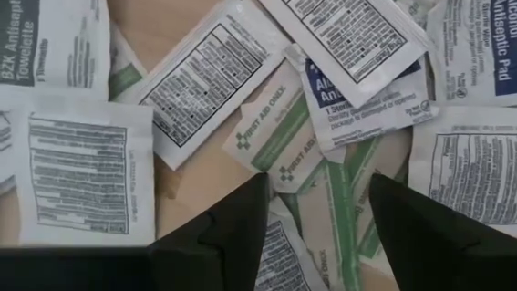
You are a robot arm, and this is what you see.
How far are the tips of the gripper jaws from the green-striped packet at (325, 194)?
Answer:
It measures 1.9 centimeters.
